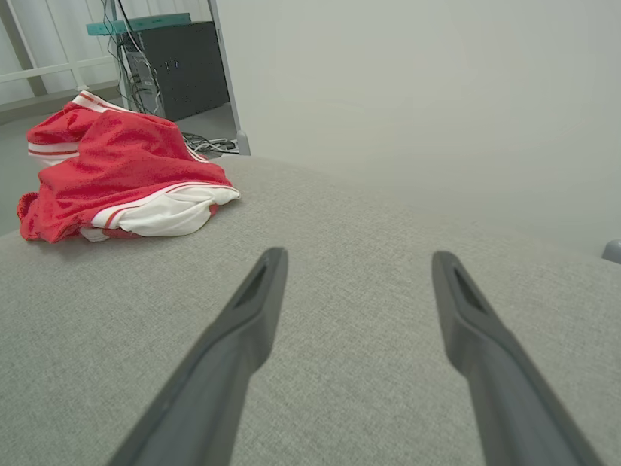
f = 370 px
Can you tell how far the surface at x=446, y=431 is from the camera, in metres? 0.186
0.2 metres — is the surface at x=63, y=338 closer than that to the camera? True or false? False.
